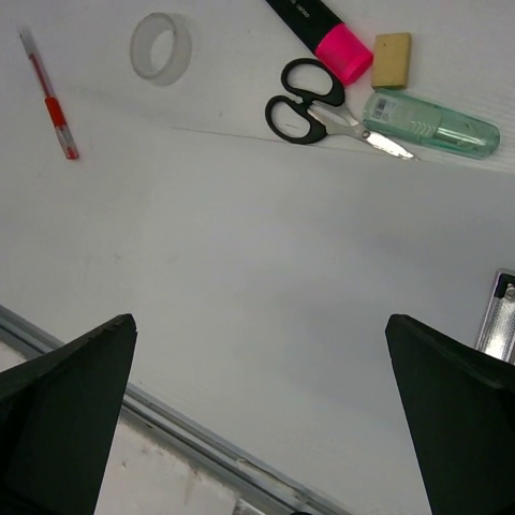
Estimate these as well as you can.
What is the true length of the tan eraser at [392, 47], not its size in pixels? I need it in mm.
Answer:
33 millimetres
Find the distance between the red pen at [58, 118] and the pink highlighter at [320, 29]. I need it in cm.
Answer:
26.8 centimetres
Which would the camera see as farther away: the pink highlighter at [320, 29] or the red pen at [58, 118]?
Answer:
The red pen
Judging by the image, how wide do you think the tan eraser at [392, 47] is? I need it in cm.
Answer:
2.2 centimetres
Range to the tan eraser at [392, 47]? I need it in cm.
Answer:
26.9 centimetres
